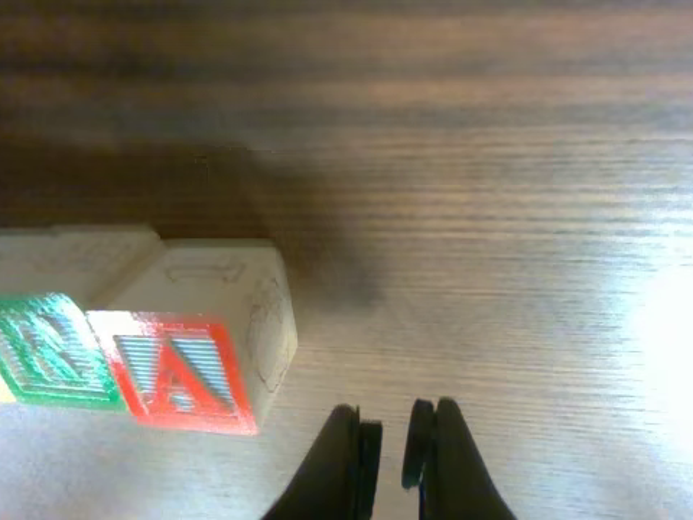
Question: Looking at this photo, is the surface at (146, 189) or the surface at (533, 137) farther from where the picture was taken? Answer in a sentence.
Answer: Ranking the surface at (146, 189) and the surface at (533, 137) by depth, the farther comes out as the surface at (146, 189).

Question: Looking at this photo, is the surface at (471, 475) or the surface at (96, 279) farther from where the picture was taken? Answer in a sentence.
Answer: Ranking the surface at (471, 475) and the surface at (96, 279) by depth, the farther comes out as the surface at (96, 279).

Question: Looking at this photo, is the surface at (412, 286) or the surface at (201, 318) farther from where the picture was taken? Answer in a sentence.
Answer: Ranking the surface at (412, 286) and the surface at (201, 318) by depth, the farther comes out as the surface at (412, 286).

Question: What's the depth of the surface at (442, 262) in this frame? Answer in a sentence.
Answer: The range from the camera to the surface at (442, 262) is 10.7 centimeters.

